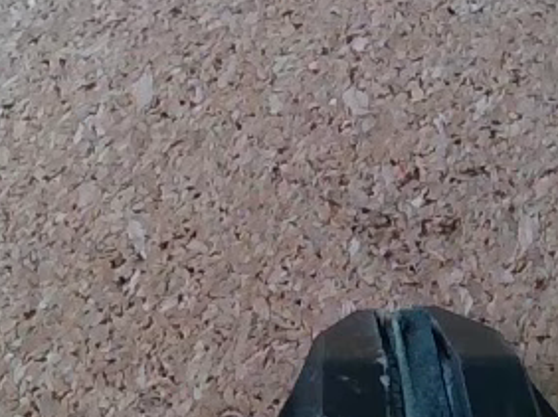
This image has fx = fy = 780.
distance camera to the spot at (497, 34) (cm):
13
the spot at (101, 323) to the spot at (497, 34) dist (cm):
8
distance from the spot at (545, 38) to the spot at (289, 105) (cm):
4
